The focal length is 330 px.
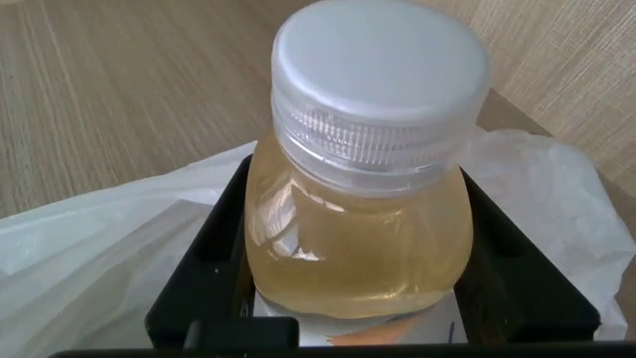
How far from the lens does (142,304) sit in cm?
18.0
